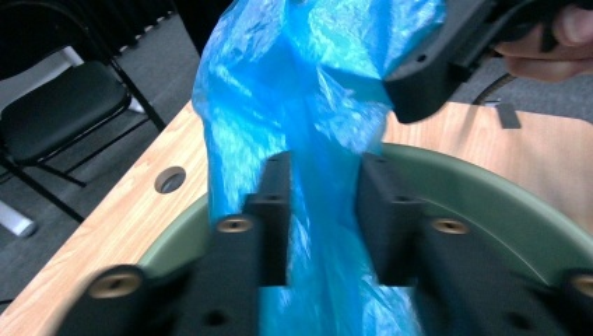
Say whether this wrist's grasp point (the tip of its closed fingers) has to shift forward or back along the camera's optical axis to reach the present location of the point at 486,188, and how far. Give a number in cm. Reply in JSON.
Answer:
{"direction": "forward", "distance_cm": 2.6}

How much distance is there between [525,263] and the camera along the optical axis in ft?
0.46

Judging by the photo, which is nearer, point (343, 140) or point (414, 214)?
point (414, 214)

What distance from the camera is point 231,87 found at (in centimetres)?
13.3

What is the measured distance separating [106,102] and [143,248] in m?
0.75

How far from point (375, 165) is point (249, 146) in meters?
0.05

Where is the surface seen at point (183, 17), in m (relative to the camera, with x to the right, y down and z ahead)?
(-0.481, -0.644, 1.289)

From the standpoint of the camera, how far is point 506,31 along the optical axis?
0.11m

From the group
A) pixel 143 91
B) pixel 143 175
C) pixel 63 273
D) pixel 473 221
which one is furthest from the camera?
pixel 143 91

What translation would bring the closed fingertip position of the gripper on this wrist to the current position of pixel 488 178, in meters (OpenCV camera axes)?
(0.078, -0.003, 0.025)

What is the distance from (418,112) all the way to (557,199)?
32.5 centimetres

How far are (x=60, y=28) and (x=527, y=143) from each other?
39.62 inches

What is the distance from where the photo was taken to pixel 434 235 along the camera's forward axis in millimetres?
66

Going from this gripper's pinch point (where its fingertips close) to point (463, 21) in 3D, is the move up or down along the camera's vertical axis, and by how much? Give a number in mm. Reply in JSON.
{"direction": "up", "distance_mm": 55}

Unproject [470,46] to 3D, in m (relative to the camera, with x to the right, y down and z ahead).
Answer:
(0.058, -0.041, 0.101)

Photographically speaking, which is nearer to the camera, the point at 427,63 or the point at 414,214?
the point at 414,214

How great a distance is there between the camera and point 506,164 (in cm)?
35.7

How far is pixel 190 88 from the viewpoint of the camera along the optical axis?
5.475 feet

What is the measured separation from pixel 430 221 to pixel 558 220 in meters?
0.09

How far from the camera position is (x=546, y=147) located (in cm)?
36.1

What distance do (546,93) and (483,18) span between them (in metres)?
1.40

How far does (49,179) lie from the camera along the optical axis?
1435 millimetres

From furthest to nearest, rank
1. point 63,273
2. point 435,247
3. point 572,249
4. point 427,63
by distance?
1. point 63,273
2. point 572,249
3. point 427,63
4. point 435,247

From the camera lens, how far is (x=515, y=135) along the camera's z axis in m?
0.38

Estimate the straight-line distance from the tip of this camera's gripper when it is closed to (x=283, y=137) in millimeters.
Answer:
25

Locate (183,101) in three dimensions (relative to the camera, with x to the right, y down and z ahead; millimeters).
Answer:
(-598, -354, 1608)
